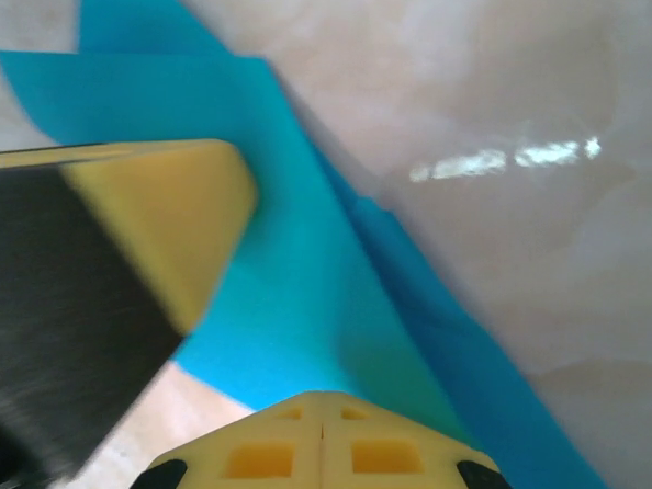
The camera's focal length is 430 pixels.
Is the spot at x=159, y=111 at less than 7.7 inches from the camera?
Yep.
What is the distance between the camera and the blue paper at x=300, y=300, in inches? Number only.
4.1
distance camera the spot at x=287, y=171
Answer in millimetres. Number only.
97
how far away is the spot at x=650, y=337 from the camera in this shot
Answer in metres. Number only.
0.065
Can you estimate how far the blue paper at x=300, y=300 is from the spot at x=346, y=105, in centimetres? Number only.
4.7
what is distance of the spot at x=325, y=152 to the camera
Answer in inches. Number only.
3.6
